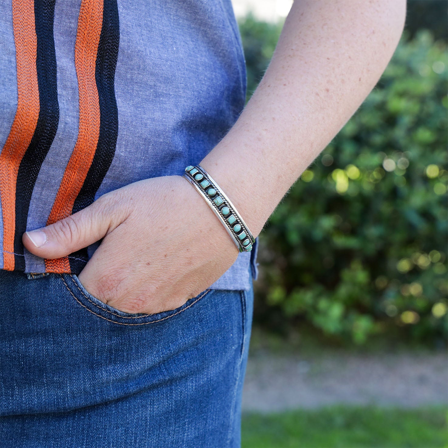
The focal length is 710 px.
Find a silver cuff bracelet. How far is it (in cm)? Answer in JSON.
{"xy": [220, 207], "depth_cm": 40.4}
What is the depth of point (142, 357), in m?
0.40
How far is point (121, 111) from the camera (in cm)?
40.5
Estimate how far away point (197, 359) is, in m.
0.42
